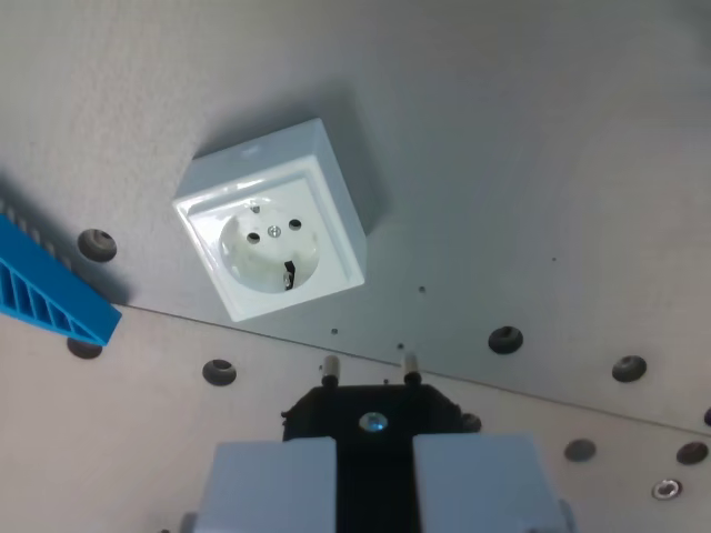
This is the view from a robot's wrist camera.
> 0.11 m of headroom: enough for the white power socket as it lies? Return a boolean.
True
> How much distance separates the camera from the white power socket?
About 0.283 m
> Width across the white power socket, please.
About 0.067 m
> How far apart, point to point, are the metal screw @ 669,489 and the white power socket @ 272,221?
About 0.290 m
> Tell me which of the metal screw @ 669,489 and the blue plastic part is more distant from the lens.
The metal screw
